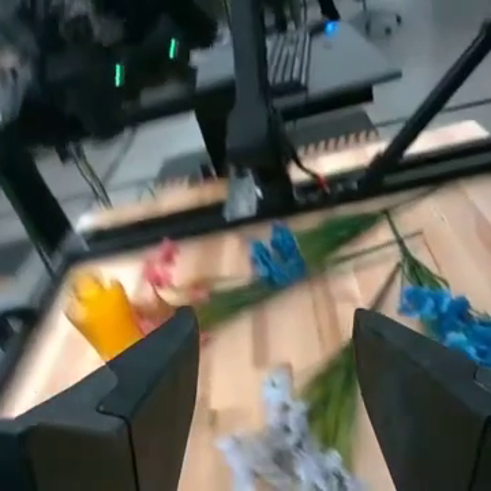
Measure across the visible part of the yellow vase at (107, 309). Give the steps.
True size ≈ 6.5 cm
Endpoints: (79, 330), (125, 296)
Size in pixels = √((125 - 79)² + (330 - 296)²) = 57 px
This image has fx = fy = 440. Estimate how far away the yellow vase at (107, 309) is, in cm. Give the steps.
Distance = focal length × true size / size in pixels = 440 × 6.5 / 57 = 50.2 cm
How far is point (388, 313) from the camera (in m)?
0.478
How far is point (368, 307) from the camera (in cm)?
49.3
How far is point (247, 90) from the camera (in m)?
0.612
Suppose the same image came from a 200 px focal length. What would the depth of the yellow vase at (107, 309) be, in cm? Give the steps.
Distance = focal length × true size / size in pixels = 200 × 6.5 / 57 = 22.8 cm
